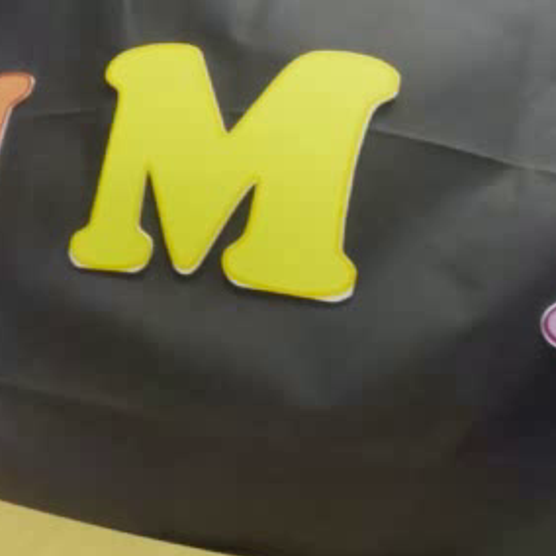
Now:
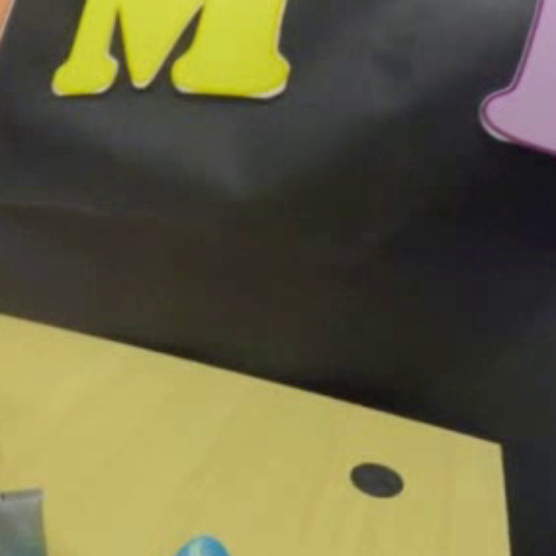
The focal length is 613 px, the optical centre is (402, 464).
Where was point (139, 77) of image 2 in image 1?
[182, 261]
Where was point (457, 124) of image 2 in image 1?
[521, 336]
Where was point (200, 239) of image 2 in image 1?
[264, 441]
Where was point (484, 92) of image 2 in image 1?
[545, 304]
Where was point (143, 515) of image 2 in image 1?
out of view
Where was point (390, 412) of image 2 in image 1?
out of view
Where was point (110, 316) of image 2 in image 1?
[160, 513]
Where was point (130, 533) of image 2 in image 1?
out of view
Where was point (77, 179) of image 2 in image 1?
[112, 370]
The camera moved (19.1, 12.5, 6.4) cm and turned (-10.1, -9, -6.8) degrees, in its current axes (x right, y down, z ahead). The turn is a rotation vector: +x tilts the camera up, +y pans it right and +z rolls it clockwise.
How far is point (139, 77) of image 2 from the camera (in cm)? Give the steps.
Same point in image 1: (182, 261)
Lens distortion: too large to triangulate
Depth ≈ 52.3 cm
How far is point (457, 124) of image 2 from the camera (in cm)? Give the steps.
Same point in image 1: (521, 336)
Lens distortion: too large to triangulate
Depth ≈ 52.0 cm
